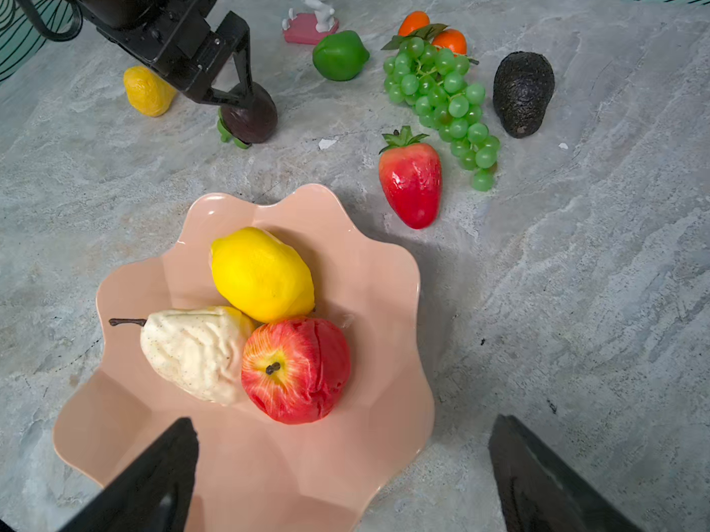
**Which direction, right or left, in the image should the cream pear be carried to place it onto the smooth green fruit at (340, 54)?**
right

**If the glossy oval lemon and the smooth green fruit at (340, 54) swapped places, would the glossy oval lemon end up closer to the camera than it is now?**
no

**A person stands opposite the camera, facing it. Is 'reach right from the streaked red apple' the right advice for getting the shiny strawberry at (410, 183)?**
no

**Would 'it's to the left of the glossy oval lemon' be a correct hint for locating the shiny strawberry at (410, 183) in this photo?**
no

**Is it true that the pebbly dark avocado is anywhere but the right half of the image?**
no

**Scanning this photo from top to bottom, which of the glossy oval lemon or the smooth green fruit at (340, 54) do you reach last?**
the glossy oval lemon

